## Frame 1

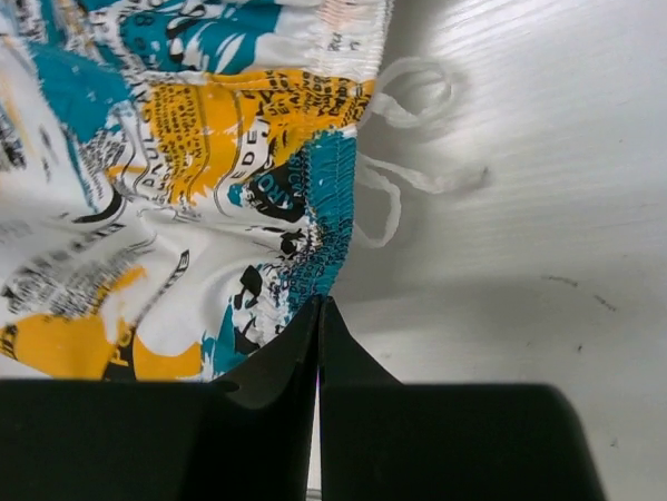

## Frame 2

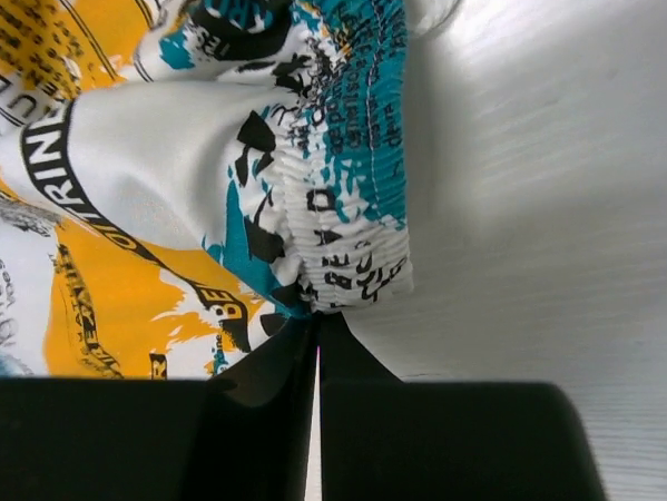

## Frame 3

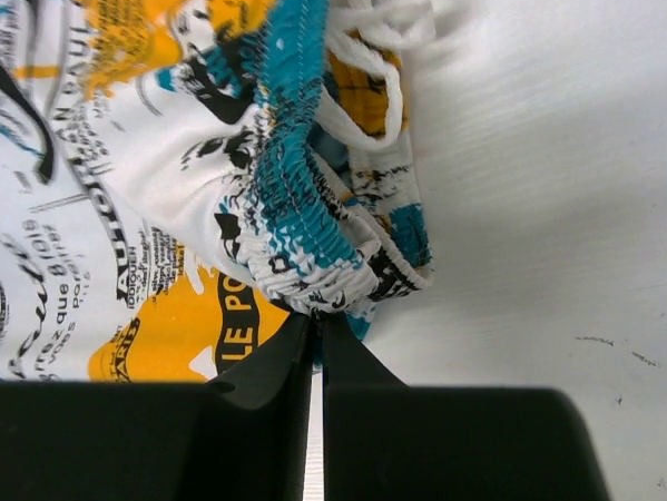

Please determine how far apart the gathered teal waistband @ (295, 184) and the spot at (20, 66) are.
15.7 centimeters
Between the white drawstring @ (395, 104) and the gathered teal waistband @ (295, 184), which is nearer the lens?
the gathered teal waistband
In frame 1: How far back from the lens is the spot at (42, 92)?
22.6 centimeters
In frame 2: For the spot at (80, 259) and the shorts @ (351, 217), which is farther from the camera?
the spot at (80, 259)
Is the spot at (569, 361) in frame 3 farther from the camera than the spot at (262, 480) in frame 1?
yep
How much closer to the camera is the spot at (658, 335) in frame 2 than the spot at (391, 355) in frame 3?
11.9 centimeters
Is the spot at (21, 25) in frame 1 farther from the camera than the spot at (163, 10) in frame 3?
yep
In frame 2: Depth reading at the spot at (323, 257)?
11.0 centimeters
